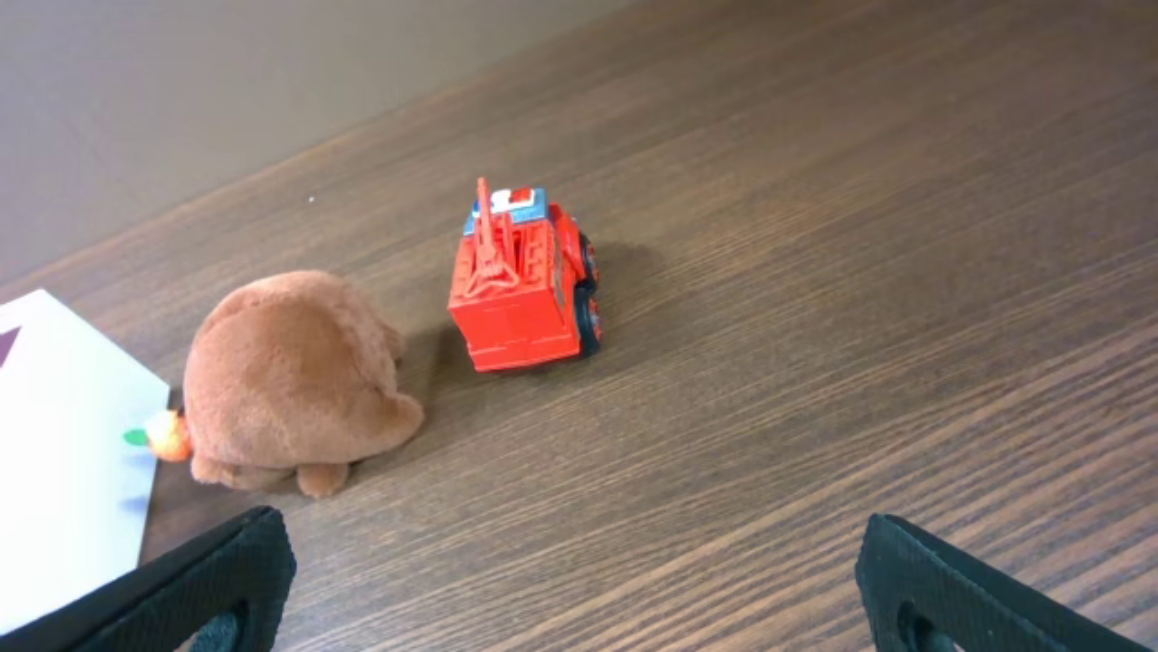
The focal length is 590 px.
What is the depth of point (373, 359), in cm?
26.8
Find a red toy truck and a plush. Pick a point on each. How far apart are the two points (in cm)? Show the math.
Red toy truck: at (525, 310), depth ≈ 24.9 cm
Plush: at (295, 408), depth ≈ 24.2 cm
Offset in the image plane ≈ 10.3 cm
Depth offset = 24.9 - 24.2 = 0.7 cm
Straight-line distance = sqrt(offset in the image plane^2 + depth offset^2) = sqrt(10.3^2 + 0.7^2) = 10.3 cm
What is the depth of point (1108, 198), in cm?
27.9
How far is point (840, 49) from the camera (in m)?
0.430
